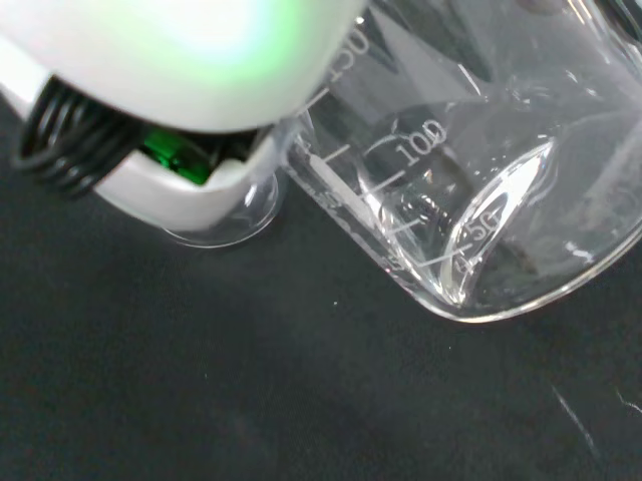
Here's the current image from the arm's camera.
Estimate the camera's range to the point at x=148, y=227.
9.8 inches.

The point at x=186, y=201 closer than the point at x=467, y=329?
Yes.

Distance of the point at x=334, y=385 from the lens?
8.8 inches.

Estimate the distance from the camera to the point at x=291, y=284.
9.5 inches.

